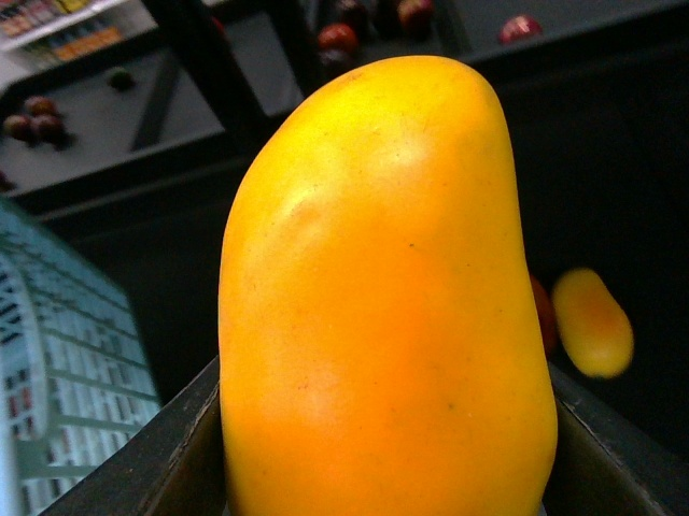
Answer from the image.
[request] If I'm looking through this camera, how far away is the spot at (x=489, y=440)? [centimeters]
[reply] 6.3 centimeters
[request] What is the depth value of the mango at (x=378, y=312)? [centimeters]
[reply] 6.3 centimeters
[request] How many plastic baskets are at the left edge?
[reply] One
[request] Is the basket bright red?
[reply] No, it's pale green-blue
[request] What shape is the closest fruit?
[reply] A rounded, elongated oval
